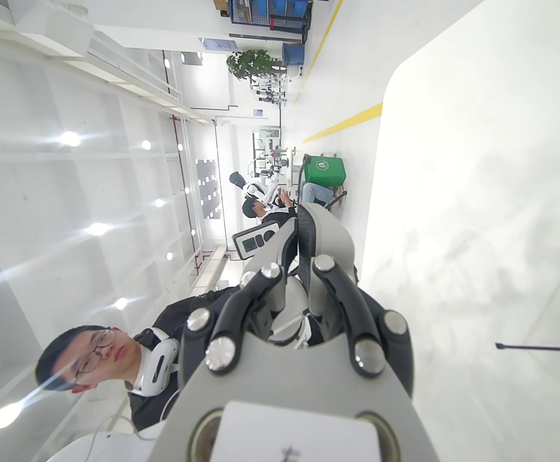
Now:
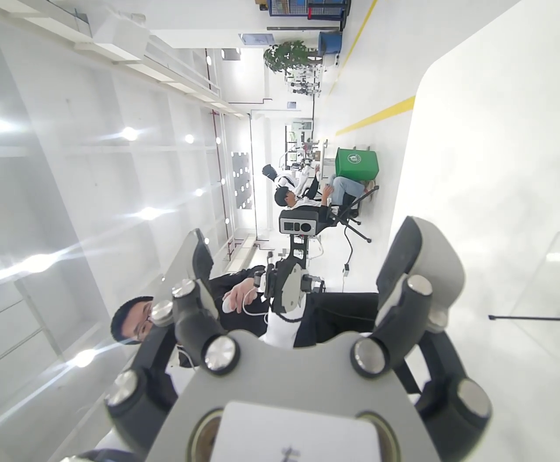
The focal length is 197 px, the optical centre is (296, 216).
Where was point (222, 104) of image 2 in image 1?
[183, 109]
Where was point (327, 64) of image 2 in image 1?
[291, 74]
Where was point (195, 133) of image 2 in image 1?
[153, 139]
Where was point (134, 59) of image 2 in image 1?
[74, 55]
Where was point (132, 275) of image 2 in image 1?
[75, 304]
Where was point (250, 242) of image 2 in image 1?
[219, 253]
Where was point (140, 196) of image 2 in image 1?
[84, 210]
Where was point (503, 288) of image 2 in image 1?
[511, 311]
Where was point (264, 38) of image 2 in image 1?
[226, 44]
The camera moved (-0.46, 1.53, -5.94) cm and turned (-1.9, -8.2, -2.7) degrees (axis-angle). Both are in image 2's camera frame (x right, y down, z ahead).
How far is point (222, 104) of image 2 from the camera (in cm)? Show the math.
Match in image 1: (183, 109)
Lens distortion: small
Without the rotation = (183, 109) rotated by (1.9, 8.2, 2.7) degrees = (221, 103)
Disparity in x = 221 - 222 = -1 px, too small to triangulate
Depth by eye ≈ 668.6 cm
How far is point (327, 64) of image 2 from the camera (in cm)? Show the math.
Match in image 1: (291, 74)
Lens distortion: small
Without the rotation = (291, 74) rotated by (1.9, 8.2, 2.7) degrees = (327, 63)
Disparity in y = 63 - 64 = -1 px, too small to triangulate
Depth by eye ≈ 493.4 cm
